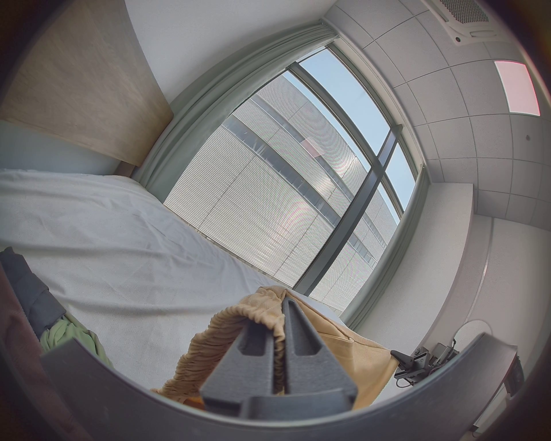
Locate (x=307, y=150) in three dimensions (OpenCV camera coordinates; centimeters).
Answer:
(29.1, -62.2, 123.0)

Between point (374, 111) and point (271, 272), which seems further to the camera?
point (374, 111)

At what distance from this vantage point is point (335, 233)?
1418 millimetres

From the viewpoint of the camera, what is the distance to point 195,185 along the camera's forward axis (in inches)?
37.37

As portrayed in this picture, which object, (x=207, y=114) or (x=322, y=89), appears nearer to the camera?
(x=207, y=114)

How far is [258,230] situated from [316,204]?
0.581 meters

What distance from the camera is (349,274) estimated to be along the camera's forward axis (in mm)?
1478

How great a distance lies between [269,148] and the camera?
3.646 feet

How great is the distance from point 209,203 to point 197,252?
48.1cm

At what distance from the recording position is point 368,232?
1.501 metres

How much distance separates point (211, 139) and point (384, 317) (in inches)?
100.36

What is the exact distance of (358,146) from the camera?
142.5 cm

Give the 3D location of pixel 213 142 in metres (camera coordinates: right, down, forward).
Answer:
(-0.442, -0.570, 0.955)

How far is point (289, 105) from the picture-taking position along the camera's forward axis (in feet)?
3.668

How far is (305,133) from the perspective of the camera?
120.2cm

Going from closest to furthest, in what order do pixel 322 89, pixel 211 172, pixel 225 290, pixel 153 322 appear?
pixel 153 322
pixel 225 290
pixel 211 172
pixel 322 89

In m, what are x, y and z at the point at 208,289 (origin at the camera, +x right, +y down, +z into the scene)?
(-0.219, 0.225, 0.439)

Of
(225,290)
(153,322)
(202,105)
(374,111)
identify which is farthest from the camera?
(374,111)

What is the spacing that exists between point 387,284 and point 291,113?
7.412ft

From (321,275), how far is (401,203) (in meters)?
1.615

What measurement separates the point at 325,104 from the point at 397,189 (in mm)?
1459

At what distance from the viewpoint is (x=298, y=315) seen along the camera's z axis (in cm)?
6.9
